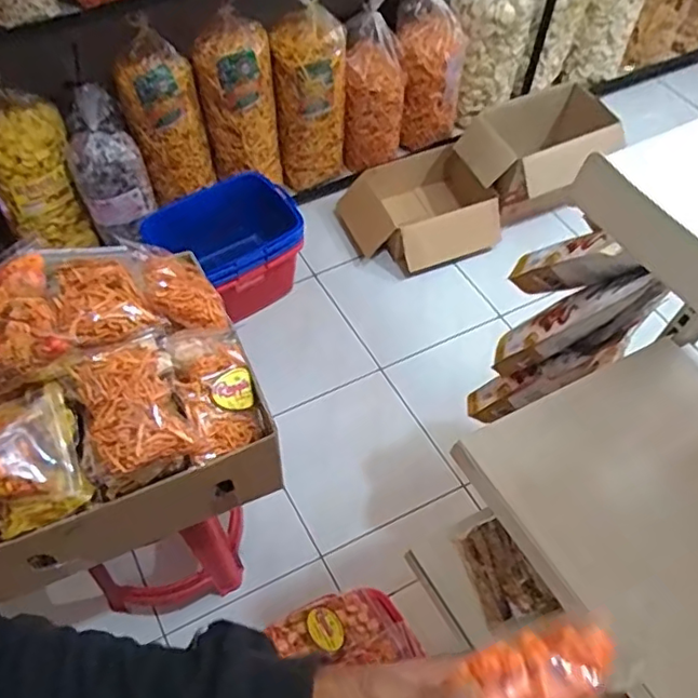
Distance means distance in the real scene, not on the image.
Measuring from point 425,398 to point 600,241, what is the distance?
1.12 meters

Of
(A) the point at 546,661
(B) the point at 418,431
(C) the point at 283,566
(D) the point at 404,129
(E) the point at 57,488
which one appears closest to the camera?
(A) the point at 546,661

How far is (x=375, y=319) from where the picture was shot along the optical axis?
6.670 ft

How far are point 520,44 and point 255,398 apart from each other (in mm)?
1822

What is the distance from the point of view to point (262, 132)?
1.93m

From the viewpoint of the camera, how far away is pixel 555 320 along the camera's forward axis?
81.3 cm

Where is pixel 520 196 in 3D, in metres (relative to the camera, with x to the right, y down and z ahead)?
(0.540, -0.479, 2.138)

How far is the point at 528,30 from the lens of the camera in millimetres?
2203

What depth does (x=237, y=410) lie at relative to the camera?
0.90 metres

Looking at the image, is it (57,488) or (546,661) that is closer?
(546,661)

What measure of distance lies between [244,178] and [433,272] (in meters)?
0.67

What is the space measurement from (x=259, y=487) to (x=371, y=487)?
0.66m

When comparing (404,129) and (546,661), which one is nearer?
(546,661)

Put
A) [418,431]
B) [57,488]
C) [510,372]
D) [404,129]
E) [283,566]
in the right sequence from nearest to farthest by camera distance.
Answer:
1. [57,488]
2. [510,372]
3. [283,566]
4. [418,431]
5. [404,129]

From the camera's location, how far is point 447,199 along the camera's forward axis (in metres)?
2.24

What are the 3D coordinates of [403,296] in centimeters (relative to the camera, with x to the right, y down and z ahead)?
(16.7, -15.9, 204.8)

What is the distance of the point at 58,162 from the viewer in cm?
166.6

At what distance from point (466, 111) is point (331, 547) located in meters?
1.63

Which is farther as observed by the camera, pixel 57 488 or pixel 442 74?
pixel 442 74

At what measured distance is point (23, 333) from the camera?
0.74 metres

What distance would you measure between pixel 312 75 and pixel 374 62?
26.2cm

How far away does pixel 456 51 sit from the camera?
2143mm

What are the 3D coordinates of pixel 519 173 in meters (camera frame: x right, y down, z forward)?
(0.529, -0.544, 2.118)
